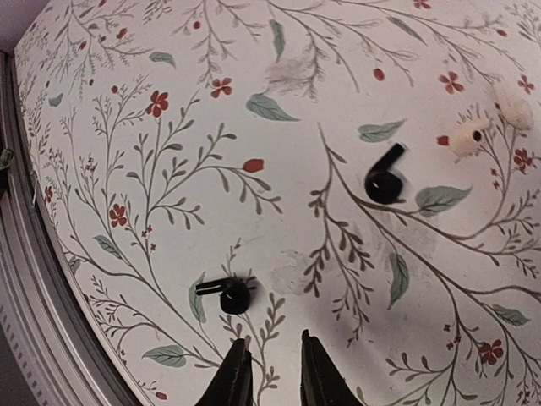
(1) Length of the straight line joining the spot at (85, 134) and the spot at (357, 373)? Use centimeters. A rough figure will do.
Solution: Somewhere around 24 cm.
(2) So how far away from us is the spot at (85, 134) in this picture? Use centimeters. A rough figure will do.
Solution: It's roughly 19 cm from the lens.
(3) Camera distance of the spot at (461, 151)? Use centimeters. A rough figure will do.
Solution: About 12 cm from the camera.
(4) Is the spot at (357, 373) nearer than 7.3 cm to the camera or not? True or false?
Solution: False
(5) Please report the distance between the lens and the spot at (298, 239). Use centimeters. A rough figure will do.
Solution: Its depth is about 14 cm.
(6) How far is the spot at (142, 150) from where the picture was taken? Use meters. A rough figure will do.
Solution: Close to 0.17 m.
